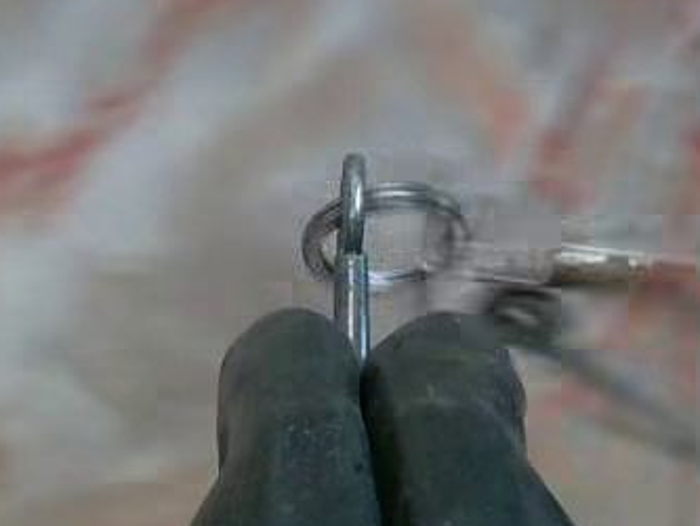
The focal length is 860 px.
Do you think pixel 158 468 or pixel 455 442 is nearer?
pixel 455 442

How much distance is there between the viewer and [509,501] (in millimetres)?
62

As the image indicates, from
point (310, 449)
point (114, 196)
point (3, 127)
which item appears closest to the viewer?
point (310, 449)

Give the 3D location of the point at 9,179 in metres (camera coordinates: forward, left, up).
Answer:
(0.207, 0.083, 0.020)

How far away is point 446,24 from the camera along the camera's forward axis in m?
0.301

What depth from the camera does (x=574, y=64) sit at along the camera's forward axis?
36.3 cm

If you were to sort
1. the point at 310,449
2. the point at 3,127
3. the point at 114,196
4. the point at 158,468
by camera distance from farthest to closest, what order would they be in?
the point at 158,468
the point at 114,196
the point at 3,127
the point at 310,449

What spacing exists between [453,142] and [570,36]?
7.6cm

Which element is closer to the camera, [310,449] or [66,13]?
[310,449]

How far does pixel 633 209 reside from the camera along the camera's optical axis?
0.435 m

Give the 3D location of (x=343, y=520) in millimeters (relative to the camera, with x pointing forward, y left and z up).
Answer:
(60, 0, -18)

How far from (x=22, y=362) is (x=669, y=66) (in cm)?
33.0

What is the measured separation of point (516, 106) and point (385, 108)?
0.074m

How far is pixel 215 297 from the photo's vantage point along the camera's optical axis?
263 millimetres

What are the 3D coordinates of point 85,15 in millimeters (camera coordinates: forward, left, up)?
(209, 64, 60)

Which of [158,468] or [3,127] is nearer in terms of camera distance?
[3,127]

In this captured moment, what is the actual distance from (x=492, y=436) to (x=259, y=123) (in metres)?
0.198

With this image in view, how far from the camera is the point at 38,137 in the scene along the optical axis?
20.9 cm

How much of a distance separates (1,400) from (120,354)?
3.6cm

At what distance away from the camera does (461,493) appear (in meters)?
0.062

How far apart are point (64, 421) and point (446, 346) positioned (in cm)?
17.9

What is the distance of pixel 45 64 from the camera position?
0.205 m

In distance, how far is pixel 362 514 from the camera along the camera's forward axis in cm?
6.1
